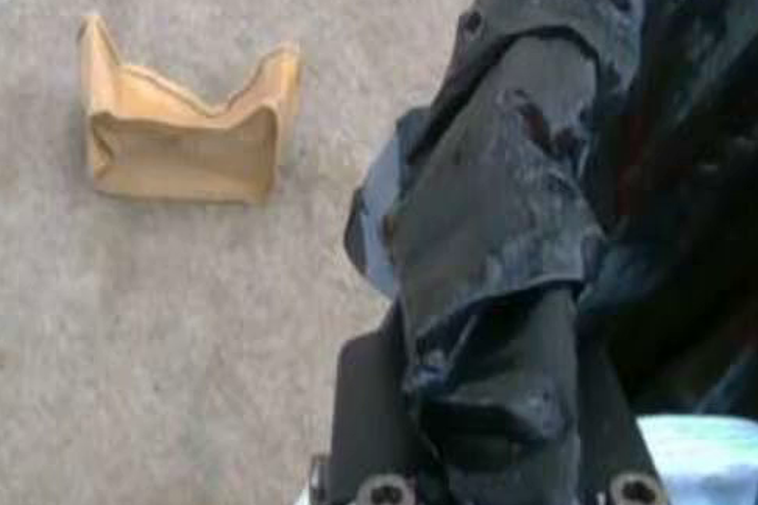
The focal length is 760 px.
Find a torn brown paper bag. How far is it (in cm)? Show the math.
Location: (156, 142)
Opposite edges: (85, 100), (287, 133)
Size in pixels = √((287 − 85)² + (133 − 100)²) = 205 px
True size ≈ 13.4 cm
Depth = focal length × true size ÷ size in pixels = 760 × 13.4 ÷ 205 = 49.7 cm
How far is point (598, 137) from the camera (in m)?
0.134
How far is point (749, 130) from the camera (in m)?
0.173
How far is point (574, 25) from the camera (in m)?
0.129
